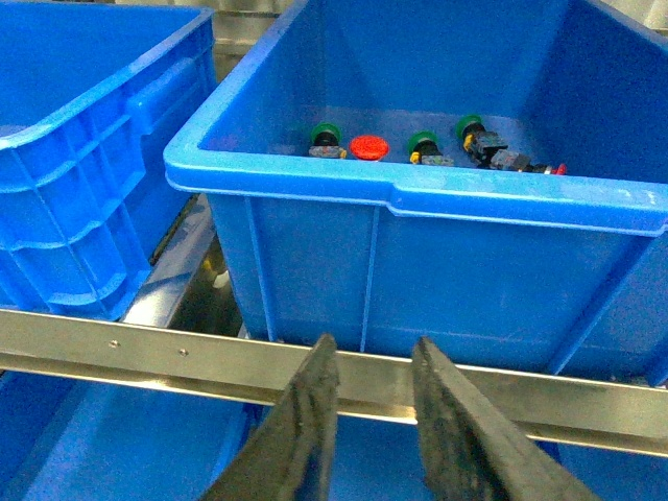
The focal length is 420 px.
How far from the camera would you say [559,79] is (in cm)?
51.8

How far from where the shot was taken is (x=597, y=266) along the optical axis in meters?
0.216

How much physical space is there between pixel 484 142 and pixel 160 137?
378 mm

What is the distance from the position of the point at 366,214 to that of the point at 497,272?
0.081m

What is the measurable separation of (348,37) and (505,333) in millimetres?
478

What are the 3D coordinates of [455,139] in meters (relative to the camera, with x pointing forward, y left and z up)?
(0.574, -0.168, 0.163)

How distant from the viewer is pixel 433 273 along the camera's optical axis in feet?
0.773

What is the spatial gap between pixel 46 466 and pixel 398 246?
801 mm

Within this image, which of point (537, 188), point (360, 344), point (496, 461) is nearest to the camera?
point (496, 461)

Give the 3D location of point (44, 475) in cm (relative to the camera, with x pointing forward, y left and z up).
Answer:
(69.6, 48.8, -36.7)

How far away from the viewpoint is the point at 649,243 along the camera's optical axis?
0.645ft

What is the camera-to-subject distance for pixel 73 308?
31.1 centimetres

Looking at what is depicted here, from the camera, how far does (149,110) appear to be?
1.063 feet

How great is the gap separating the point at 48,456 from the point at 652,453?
86.9 centimetres

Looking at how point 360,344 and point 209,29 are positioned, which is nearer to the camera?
point 360,344

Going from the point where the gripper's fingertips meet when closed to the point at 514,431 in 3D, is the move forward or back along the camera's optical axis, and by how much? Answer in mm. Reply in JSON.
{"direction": "back", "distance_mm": 33}

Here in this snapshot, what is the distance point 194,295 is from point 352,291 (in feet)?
0.521

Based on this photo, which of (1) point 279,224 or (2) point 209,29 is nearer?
(1) point 279,224

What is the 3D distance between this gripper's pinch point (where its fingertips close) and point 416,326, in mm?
179

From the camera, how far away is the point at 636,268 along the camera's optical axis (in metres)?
0.208

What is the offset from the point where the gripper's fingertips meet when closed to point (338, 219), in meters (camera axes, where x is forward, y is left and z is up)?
(0.115, 0.006, 0.041)

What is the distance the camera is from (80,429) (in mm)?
759

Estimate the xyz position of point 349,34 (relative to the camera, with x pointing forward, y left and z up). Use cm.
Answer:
(57.3, -2.1, 30.8)

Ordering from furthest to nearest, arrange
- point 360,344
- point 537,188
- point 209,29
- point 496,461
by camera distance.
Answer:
point 209,29
point 360,344
point 537,188
point 496,461

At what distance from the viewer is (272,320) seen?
28.5 centimetres

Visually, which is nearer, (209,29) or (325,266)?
(325,266)

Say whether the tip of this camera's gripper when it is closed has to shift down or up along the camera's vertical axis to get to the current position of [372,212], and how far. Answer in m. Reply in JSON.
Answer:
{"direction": "up", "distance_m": 0.044}
